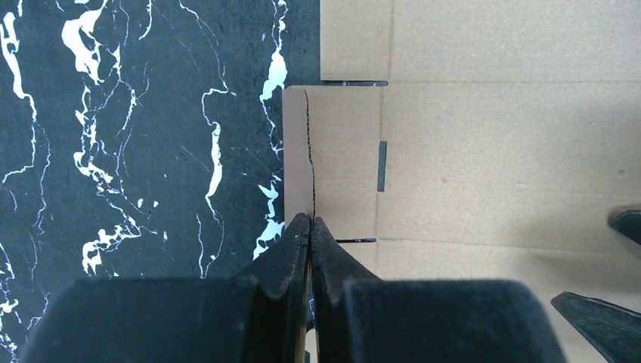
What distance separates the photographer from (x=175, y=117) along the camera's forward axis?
0.670 feet

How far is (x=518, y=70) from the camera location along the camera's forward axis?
0.17 meters

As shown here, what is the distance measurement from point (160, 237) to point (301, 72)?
0.491ft

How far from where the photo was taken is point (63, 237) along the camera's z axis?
24.3cm

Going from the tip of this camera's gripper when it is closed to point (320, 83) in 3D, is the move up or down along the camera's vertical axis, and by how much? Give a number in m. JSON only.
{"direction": "up", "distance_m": 0.075}

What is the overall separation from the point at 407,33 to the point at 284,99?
75 mm

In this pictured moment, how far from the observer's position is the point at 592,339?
0.14m

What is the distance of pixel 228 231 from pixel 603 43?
231 millimetres

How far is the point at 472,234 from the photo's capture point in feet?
0.63

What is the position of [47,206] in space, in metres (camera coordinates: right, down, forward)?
(-0.198, 0.016, 0.239)

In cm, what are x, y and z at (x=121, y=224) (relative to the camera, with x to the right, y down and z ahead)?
(-13.8, 2.8, 23.1)

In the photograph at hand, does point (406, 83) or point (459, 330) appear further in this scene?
point (406, 83)

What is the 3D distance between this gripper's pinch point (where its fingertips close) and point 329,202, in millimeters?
53

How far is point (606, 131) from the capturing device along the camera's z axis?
167 mm

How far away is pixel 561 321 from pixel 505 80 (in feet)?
0.48

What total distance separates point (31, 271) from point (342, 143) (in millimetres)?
268

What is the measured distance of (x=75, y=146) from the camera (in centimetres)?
22.1

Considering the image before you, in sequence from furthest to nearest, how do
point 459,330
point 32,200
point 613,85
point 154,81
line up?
point 32,200 → point 154,81 → point 613,85 → point 459,330

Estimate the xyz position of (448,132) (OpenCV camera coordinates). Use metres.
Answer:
(0.074, -0.029, 0.180)

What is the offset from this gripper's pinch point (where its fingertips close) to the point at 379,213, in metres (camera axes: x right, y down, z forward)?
(0.042, 0.000, 0.049)

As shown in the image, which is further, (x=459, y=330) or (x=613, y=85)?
(x=613, y=85)

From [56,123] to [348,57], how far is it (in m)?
0.20

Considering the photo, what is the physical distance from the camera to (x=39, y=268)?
10.07 inches

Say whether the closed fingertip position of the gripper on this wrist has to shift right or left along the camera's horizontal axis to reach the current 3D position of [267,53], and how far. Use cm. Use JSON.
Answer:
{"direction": "left", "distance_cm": 2.5}

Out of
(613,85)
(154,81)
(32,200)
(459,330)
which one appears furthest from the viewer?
(32,200)

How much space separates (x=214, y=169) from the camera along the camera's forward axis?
0.21m
